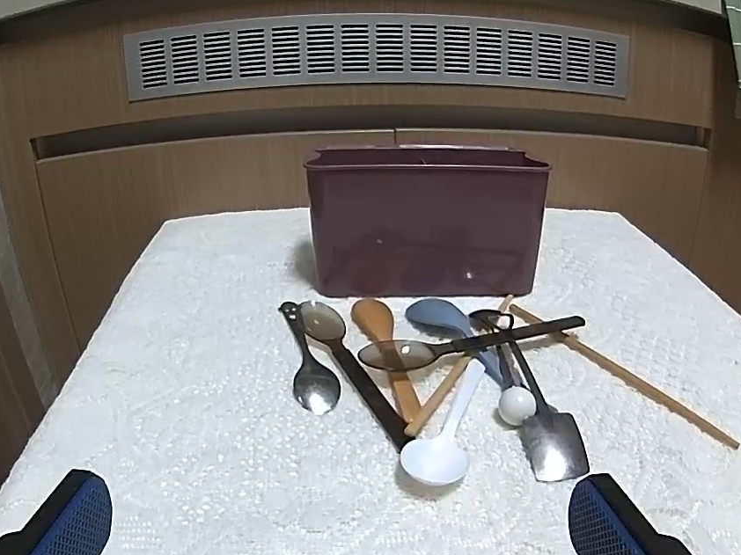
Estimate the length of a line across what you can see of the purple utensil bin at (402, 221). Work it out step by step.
Physical size ≈ 17.8 cm
Opposite edges: (310, 222), (541, 220)
Size in pixels = √((541 - 310)² + (222 - 220)²) = 231 px
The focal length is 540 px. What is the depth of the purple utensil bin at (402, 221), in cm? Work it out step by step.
Distance from the camera = focal length × physical size / size in pixels = 540 × 17.8 / 231 = 41.6 cm
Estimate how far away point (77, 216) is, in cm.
61.3
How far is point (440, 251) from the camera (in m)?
0.409
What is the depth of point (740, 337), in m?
0.352
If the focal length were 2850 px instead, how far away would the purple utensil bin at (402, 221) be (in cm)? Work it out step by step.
Distance from the camera = focal length × physical size / size in pixels = 2850 × 17.8 / 231 = 219.6 cm
